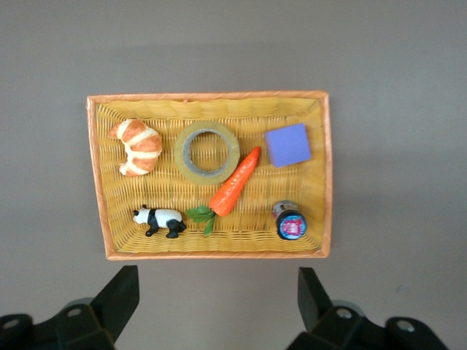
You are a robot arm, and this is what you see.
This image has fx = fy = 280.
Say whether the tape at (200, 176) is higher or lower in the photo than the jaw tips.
In the photo, the tape at (200, 176) appears higher than the jaw tips.
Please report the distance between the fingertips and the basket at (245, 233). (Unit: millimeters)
379 millimeters.
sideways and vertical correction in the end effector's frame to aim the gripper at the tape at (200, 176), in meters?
Move 0.051 meters to the left and 0.036 meters up.
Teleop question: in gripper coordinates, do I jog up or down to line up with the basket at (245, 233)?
Shift down.
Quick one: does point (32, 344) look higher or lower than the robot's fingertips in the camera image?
In the camera image, point (32, 344) appears lower than the robot's fingertips.
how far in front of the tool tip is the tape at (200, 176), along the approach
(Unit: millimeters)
325 millimeters ahead.
